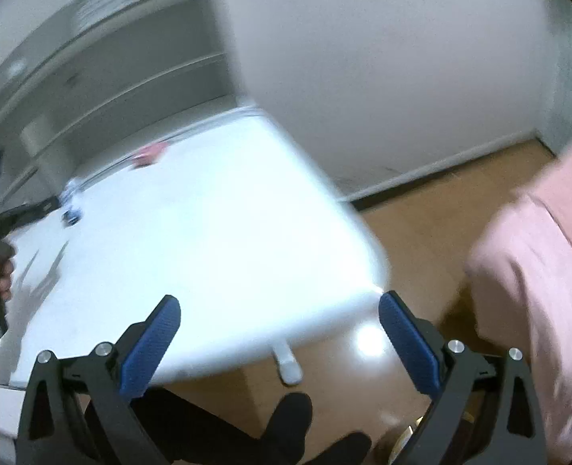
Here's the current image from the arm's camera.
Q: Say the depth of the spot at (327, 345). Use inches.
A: 28.8 in
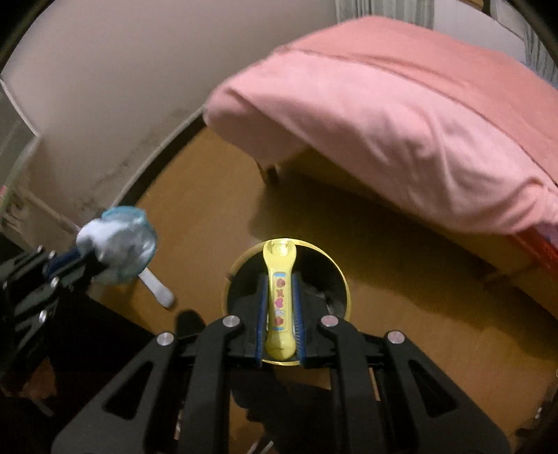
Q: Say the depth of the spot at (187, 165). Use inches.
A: 37.7 in
